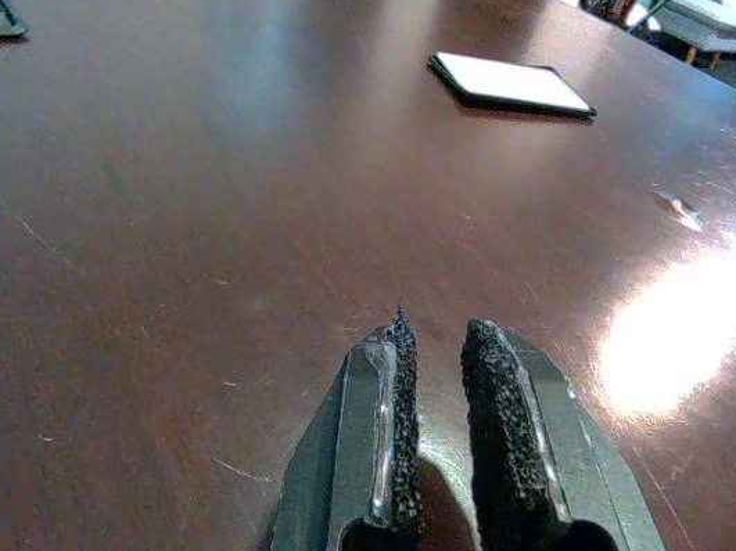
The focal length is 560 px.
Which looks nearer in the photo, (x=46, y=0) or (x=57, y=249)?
(x=57, y=249)

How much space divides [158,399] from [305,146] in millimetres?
126

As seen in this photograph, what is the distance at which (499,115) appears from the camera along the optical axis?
0.973 ft

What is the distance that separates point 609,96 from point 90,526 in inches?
15.25

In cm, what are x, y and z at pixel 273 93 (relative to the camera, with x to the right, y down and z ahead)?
(-4.1, -8.0, 24.7)

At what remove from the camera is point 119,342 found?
0.426 feet

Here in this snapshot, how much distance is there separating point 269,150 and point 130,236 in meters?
0.070

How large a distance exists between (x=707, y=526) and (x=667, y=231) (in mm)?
148

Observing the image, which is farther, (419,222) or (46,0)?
(46,0)

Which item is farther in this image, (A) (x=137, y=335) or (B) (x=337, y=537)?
(A) (x=137, y=335)

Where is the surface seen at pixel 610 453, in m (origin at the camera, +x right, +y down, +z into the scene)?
(0.033, 0.024, 0.074)

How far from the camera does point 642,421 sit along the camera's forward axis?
14.9 centimetres

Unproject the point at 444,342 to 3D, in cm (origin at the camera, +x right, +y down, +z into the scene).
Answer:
(2.1, 1.9, 15.5)

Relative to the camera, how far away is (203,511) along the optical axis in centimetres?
10.6

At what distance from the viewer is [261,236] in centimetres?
17.0

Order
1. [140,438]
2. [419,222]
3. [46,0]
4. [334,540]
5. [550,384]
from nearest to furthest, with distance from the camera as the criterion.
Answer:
[334,540]
[550,384]
[140,438]
[419,222]
[46,0]

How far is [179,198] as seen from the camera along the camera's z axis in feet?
0.572

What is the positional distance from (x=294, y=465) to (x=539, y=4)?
583 millimetres

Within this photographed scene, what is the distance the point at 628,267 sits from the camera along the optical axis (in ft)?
0.688

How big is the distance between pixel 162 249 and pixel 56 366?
4.4cm

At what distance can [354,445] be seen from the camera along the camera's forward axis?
0.074m

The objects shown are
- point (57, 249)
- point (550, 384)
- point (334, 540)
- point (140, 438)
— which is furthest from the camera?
point (57, 249)

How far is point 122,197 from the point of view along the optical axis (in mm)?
168
